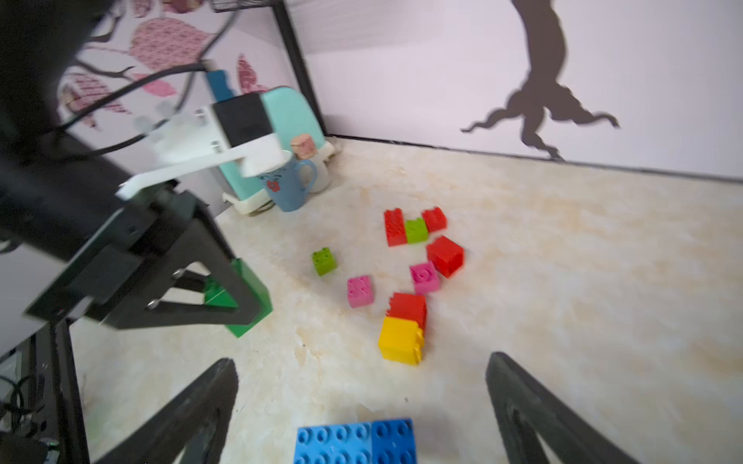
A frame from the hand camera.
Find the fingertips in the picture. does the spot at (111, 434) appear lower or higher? lower
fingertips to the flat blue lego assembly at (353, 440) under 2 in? no
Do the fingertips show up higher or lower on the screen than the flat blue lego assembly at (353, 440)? higher
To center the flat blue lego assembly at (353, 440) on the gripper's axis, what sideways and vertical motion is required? left 0.3 in and down 5.7 in
